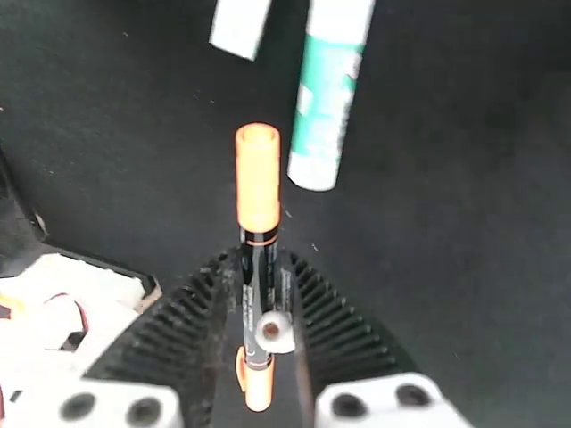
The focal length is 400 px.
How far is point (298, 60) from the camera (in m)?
0.17
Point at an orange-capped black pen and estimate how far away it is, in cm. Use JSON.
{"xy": [257, 178], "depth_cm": 11.3}
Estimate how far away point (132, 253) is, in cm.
21.6
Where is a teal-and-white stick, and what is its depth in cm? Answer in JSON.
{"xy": [326, 99], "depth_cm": 16.2}
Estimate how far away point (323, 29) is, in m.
0.15
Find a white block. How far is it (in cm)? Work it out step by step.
Location: (239, 21)
Opposite edges: (213, 18), (262, 31)
Apparent span = sqrt((262 - 213)^2 + (31 - 18)^2) = 51 px
Actual span ≈ 1.8 cm
Depth = focal length * actual span / apparent span = 400 * 1.8 / 51 = 14.1 cm
